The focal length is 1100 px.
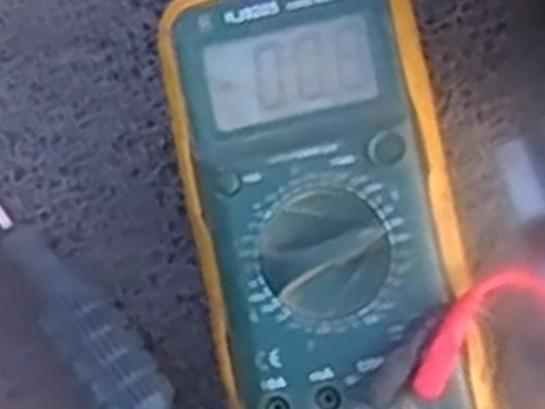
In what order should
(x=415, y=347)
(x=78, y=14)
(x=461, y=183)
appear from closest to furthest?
(x=415, y=347), (x=461, y=183), (x=78, y=14)

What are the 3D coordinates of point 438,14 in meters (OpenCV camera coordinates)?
(0.068, -0.077, 0.445)

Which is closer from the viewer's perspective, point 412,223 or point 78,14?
point 412,223

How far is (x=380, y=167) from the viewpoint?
1.258 ft

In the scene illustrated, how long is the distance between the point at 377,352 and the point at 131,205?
0.401 feet

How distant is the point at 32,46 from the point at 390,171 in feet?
0.598

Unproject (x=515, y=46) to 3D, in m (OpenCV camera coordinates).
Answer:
(0.097, -0.063, 0.435)

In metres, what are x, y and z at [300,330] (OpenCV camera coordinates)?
(0.010, 0.044, 0.386)

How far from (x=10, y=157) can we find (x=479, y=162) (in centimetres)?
19.1

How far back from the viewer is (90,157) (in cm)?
45.4

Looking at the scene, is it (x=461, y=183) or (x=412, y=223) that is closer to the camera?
(x=412, y=223)

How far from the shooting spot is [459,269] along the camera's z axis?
0.387 metres

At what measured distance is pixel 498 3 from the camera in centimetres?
44.1

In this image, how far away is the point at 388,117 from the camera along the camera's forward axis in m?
0.383

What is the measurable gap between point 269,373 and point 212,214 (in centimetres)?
5.9

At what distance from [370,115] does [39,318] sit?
5.68 inches

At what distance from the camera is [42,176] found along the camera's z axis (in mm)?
454

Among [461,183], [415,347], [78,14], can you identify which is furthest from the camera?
[78,14]

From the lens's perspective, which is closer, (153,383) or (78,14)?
(153,383)

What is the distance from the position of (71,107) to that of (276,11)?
0.378ft

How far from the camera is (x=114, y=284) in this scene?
0.438 metres

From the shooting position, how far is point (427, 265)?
1.251 ft

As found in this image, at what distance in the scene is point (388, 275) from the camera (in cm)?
38.3
